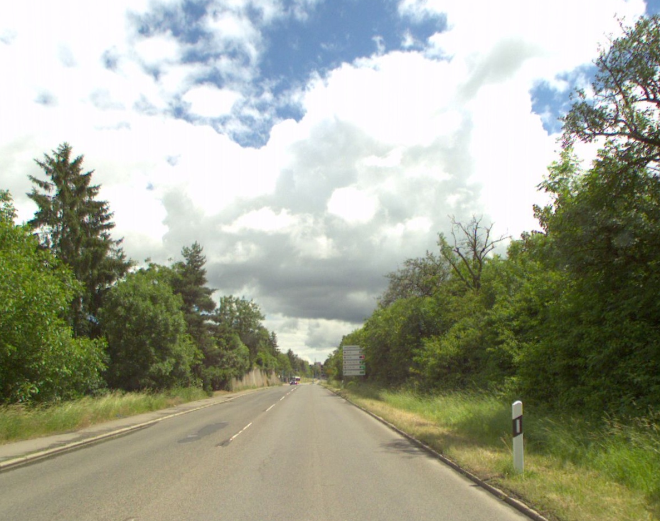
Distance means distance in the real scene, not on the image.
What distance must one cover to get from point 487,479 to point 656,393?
16.9 feet

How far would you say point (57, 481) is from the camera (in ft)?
26.1

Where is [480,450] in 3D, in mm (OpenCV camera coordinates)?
(2728, 3390, 9469)

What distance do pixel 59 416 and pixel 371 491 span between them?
48.0 feet

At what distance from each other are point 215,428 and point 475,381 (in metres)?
11.6

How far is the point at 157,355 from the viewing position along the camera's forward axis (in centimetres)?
3282

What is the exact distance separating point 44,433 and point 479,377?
55.5 ft

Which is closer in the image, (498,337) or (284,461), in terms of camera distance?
(284,461)

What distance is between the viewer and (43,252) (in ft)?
65.8

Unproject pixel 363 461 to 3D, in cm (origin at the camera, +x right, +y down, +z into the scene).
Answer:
(60, 350, 914)

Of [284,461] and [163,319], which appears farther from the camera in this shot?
[163,319]

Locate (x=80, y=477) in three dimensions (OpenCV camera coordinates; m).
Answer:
(-4.10, 3.46, 8.12)

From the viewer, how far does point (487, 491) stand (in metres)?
6.81

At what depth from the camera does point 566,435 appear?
32.4ft

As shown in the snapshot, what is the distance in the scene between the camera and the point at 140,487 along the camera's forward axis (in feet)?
22.9

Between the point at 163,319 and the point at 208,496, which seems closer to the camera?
the point at 208,496

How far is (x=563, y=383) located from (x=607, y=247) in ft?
11.6

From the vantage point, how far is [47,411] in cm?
1667

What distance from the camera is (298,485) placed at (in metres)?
7.13

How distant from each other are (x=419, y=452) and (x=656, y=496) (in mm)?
4495

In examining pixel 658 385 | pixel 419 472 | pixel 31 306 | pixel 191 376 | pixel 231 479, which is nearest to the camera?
pixel 231 479

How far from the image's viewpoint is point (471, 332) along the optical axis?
88.2 feet

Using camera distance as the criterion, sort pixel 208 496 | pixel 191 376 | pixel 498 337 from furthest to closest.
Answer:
pixel 191 376 → pixel 498 337 → pixel 208 496
